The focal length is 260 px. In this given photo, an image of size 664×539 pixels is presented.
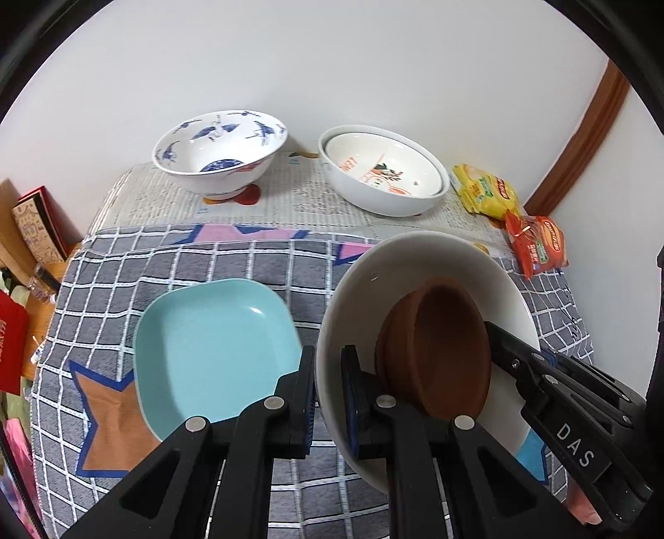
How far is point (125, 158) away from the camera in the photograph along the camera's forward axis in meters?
0.316

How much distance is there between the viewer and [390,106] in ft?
1.118

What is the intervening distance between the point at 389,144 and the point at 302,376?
0.413 meters

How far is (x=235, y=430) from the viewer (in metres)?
0.061

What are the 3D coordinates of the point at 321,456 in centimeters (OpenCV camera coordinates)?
(-0.6, 14.1, 18.1)

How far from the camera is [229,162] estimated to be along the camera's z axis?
33.4 cm

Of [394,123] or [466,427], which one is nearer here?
[466,427]

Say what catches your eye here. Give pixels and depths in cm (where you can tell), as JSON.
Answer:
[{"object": "light blue square plate", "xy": [215, 348], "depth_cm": 20.7}, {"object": "white wall", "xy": [332, 62]}, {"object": "blue-patterned bowl", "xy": [220, 153], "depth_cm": 33.3}, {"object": "white bowl", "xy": [419, 265], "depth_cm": 12.7}, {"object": "brown dish", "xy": [439, 344], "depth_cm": 12.1}]

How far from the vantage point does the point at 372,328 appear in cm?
12.3

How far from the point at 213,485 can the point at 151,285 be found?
0.762 ft

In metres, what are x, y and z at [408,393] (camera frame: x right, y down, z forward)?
(0.030, 0.039, 0.085)

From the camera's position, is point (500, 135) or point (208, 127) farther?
point (500, 135)

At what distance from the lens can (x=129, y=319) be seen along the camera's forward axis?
19.4 centimetres

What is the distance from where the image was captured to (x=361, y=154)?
0.381 meters

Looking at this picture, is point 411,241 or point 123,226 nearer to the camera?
point 411,241

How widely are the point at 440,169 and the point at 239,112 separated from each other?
0.324 m

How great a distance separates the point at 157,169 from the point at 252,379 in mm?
381

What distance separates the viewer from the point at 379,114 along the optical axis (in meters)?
0.353
